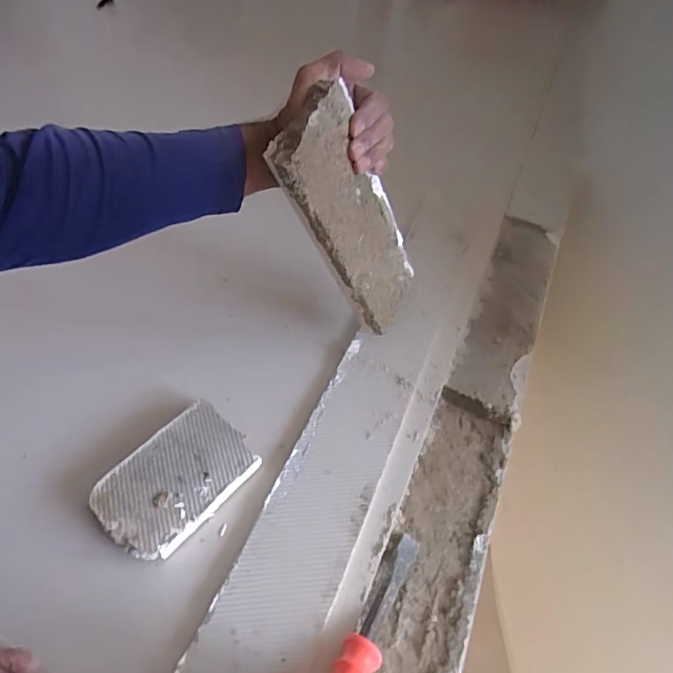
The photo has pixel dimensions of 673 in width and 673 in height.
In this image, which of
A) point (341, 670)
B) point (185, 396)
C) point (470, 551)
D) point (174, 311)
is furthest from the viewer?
point (174, 311)

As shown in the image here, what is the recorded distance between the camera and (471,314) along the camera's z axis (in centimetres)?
70.4

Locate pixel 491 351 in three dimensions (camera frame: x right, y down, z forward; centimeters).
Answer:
(20.3, 1.9, 67.5)

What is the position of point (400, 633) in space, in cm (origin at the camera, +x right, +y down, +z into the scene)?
(5.9, 27.7, 48.0)

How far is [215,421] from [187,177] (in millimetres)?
254

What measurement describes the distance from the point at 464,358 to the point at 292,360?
0.22m

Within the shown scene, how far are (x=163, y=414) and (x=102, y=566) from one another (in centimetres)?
16.8

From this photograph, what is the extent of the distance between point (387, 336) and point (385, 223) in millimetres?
152

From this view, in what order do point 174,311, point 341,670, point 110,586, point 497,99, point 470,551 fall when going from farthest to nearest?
1. point 497,99
2. point 174,311
3. point 470,551
4. point 110,586
5. point 341,670

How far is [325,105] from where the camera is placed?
0.43 meters

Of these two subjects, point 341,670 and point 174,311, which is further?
point 174,311

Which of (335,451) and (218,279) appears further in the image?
(218,279)

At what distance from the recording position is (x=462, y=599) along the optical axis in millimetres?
498

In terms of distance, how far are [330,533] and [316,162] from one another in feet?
1.14

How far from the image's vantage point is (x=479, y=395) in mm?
628

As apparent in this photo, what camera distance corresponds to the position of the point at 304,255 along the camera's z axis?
72.2 centimetres

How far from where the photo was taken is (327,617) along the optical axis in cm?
44.4

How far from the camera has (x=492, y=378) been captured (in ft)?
2.11

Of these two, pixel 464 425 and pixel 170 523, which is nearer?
pixel 170 523

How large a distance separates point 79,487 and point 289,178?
38.0 cm

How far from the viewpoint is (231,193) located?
1.510ft

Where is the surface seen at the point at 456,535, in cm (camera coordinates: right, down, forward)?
(12.7, 21.0, 54.5)

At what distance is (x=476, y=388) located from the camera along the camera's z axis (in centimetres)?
63.2
